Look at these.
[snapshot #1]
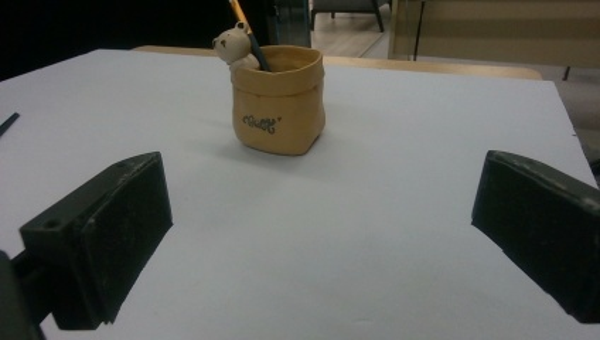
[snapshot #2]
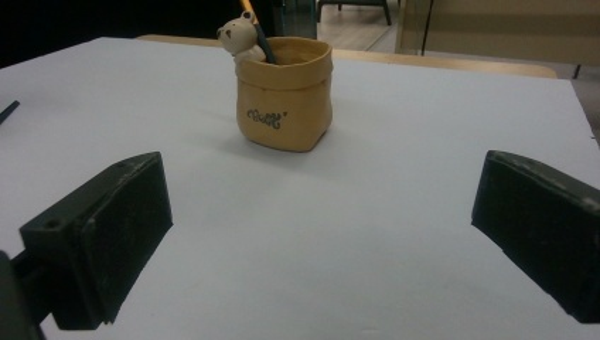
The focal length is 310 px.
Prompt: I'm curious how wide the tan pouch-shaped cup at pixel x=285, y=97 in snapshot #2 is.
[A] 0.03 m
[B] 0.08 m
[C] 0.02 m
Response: B

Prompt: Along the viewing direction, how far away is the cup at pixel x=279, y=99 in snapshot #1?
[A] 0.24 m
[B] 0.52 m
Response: A

